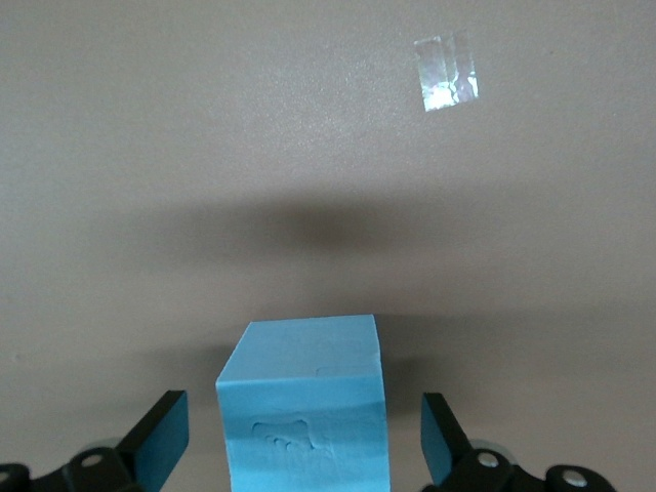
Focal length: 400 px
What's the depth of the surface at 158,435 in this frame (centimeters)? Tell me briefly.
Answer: The range from the camera to the surface at 158,435 is 12.5 centimeters.
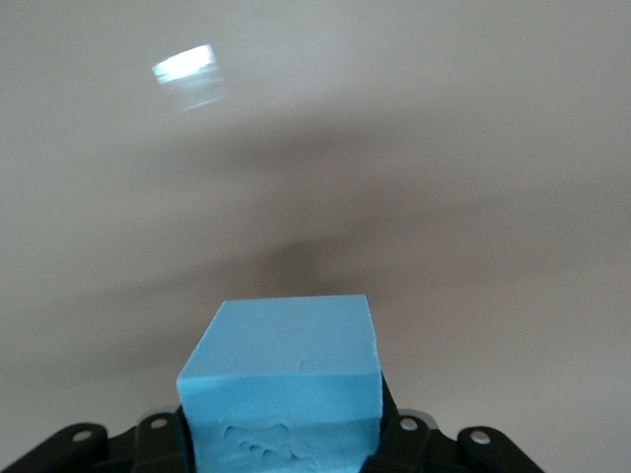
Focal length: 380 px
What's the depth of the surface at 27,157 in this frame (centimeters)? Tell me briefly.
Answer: The range from the camera to the surface at 27,157 is 23.4 centimeters.
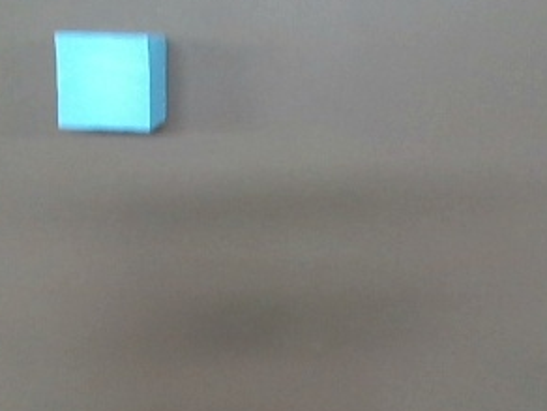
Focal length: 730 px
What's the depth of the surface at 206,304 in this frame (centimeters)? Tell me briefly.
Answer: The range from the camera to the surface at 206,304 is 57.1 centimeters.
